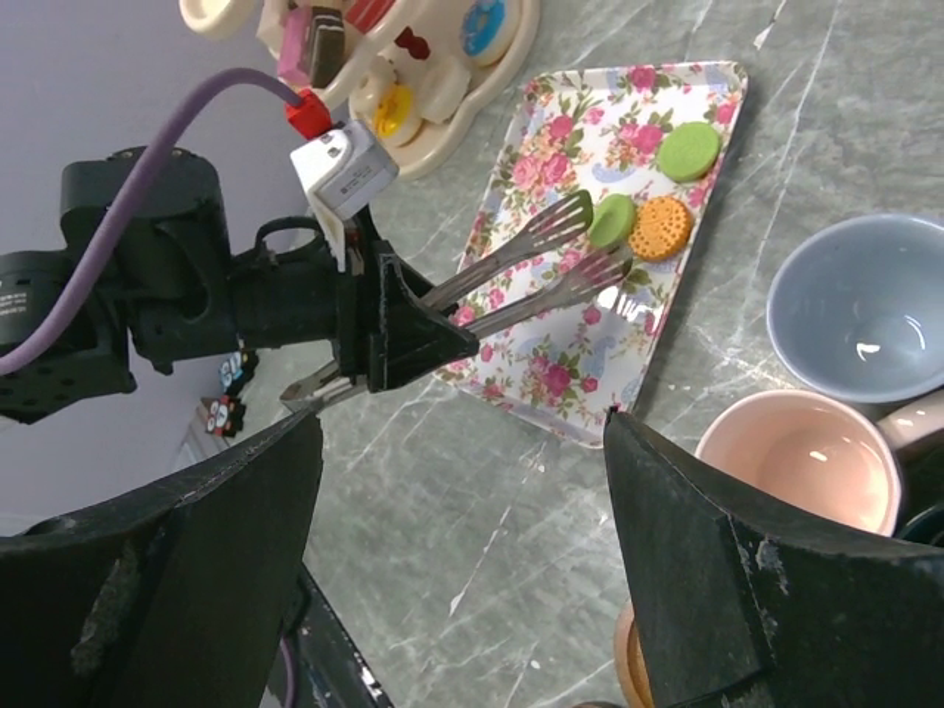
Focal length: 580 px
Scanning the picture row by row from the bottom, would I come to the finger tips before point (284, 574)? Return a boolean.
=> False.
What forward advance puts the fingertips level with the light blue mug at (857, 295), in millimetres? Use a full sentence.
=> The forward offset of the light blue mug at (857, 295) from the gripper's fingertips along the approach axis is 131 millimetres.
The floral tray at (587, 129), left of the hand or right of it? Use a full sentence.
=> With respect to the fingers, the floral tray at (587, 129) is located on the right.
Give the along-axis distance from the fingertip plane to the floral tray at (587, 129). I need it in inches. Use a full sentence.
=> Looking down the gripper's axis, the fingertips are behind the floral tray at (587, 129) by 15 inches.
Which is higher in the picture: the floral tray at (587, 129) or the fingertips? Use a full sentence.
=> In the picture, the floral tray at (587, 129) appears higher than the fingertips.
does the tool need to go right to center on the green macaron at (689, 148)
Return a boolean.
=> True
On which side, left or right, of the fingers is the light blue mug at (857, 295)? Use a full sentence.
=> Aligning the TCP with the light blue mug at (857, 295) requires a shift to the right.
